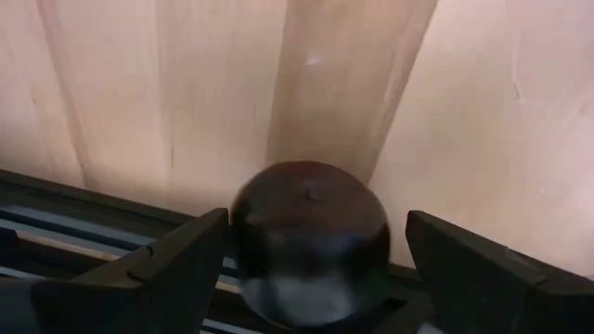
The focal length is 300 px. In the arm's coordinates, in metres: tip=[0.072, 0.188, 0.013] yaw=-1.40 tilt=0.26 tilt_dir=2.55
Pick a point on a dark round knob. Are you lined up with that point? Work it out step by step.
Dark round knob: at (308, 233)
Spot straight below the gripper: (323, 220)
Gap right in the picture ≈ -0.004 m
Gap up in the picture ≈ 0.005 m, after correcting for the viewing angle (in raw pixels, the point is below the landing spot)
Picture right, in the arm's axes = (cos(yaw), sin(yaw)) = (cos(-1.40), sin(-1.40)) = (0.170, -0.985)
Picture up, in the arm's axes = (-sin(yaw), cos(yaw)) = (0.985, 0.170)
Move = gap right · picture right + gap up · picture up = -0.004 · (0.170, -0.985) + 0.005 · (0.985, 0.170) = (0.004, 0.005) m
New position = tip + move = (0.072, 0.188) + (0.004, 0.005) = (0.076, 0.193) m
Length of the move = √(0.004² + 0.005²) = 0.006 m
Lined up (within 0.02 m)? 0.006 < 0.02, so yes
